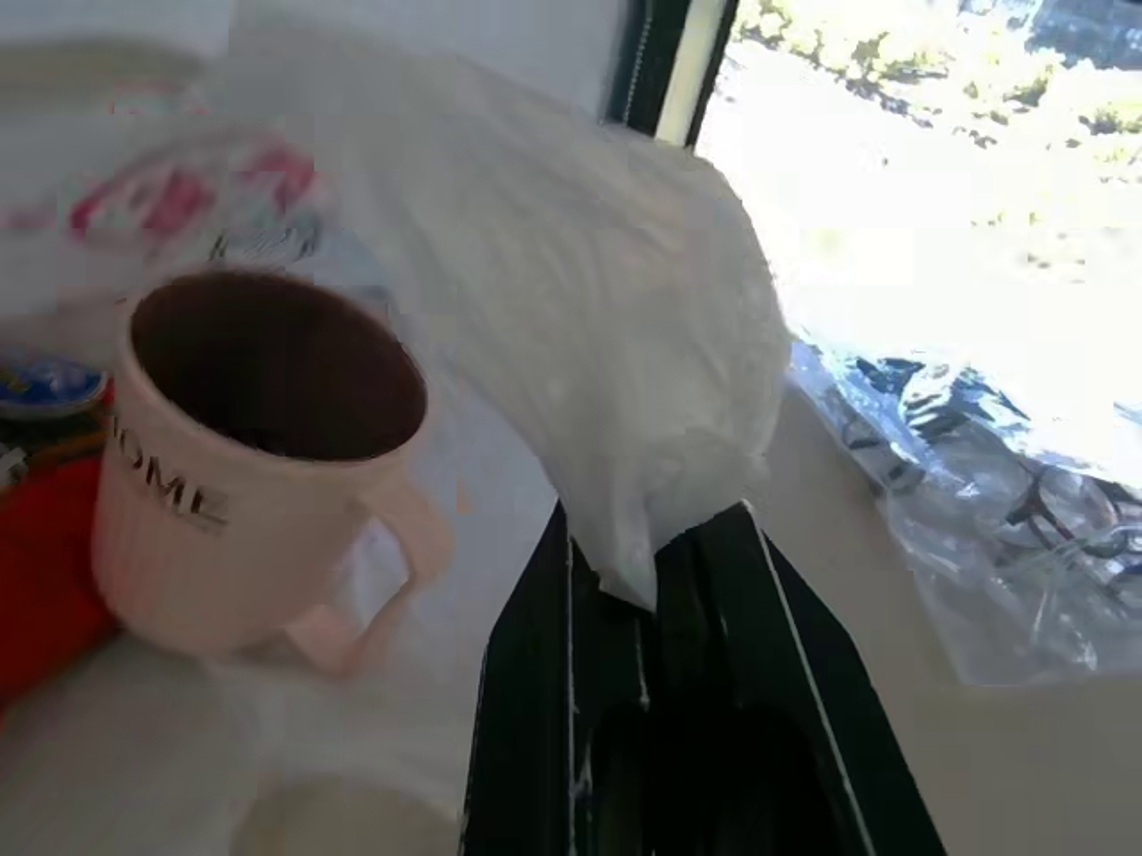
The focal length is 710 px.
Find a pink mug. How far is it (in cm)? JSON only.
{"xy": [232, 498], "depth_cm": 16.4}
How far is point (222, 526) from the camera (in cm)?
17.1
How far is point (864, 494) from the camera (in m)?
0.355
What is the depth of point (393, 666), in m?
0.230
